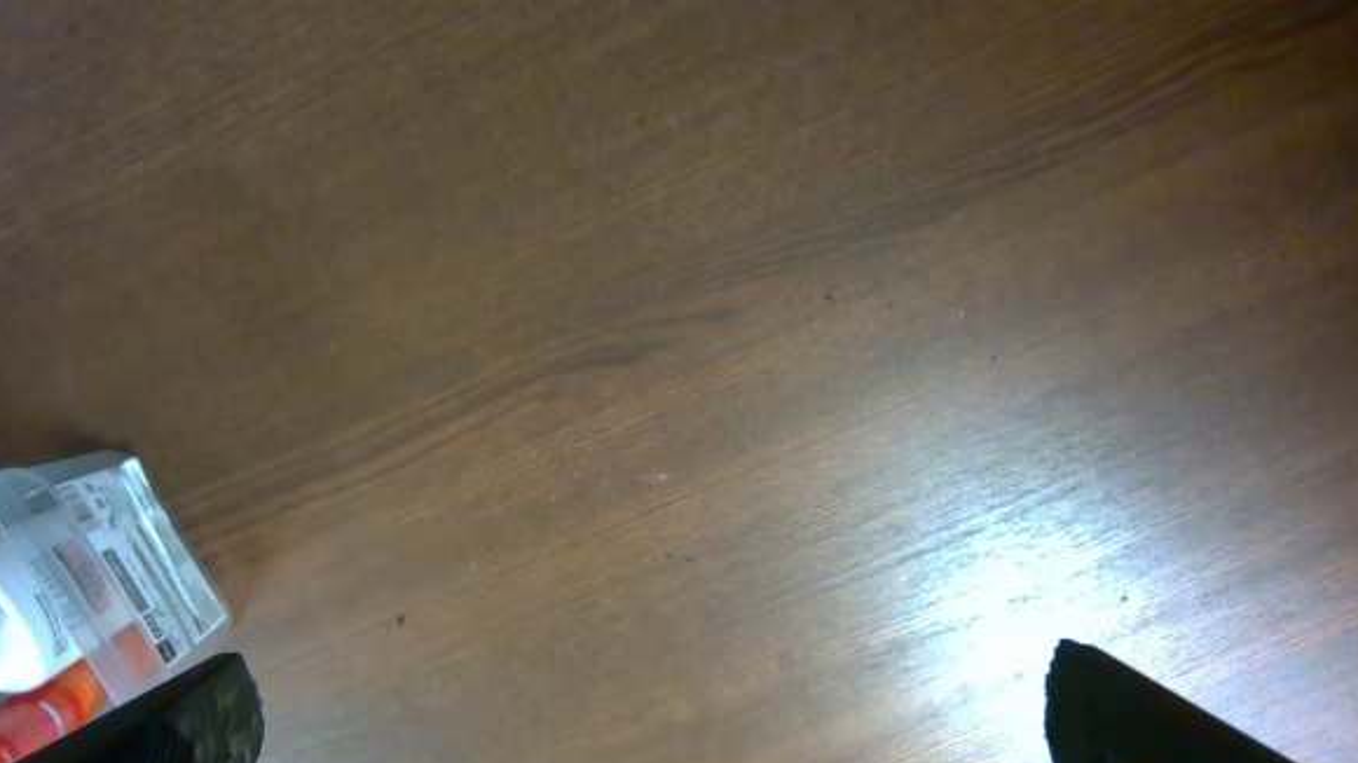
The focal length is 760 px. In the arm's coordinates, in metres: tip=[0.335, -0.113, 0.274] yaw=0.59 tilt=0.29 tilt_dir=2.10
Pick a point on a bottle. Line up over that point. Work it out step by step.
Bottle: at (50, 712)
Going straight down, the gripper lands at: (615, 407)
Gap right in the picture ≈ -0.229 m
Gap up in the picture ≈ -0.115 m
Picture right, in the arm's axes = (cos(yaw), sin(yaw)) = (cos(0.59), sin(0.59)) = (0.831, 0.556)
Picture up, in the arm's axes = (-sin(yaw), cos(yaw)) = (-0.556, 0.831)
Move = gap right × picture right + gap up × picture up = -0.229 × (0.831, 0.556) + (-0.115) × (-0.556, 0.831) = (-0.126, -0.223) m
Goal = tip + move = (0.335, -0.113) + (-0.126, -0.223) = (0.209, -0.336) m
Length of the move = √((-0.126)² + (-0.223)²) = 0.256 m
Lined up to begin with (within 0.02 m)? 0.256 ≥ 0.02, so no
